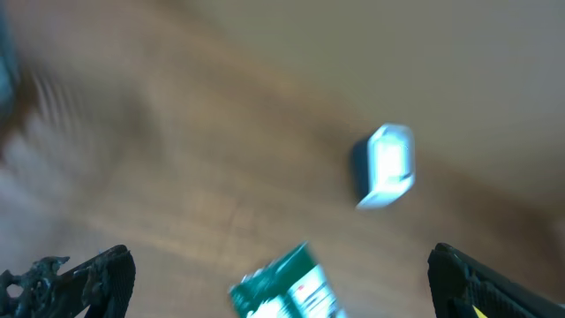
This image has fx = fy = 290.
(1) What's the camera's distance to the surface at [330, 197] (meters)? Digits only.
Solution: 0.496
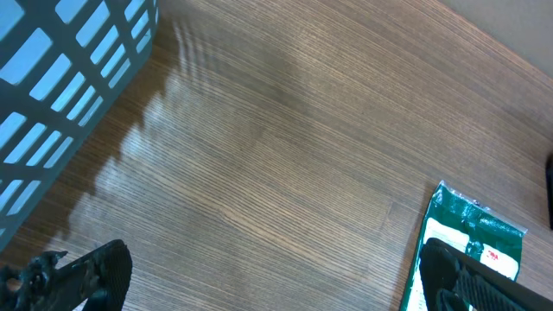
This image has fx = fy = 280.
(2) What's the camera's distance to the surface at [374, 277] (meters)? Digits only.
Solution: 0.292
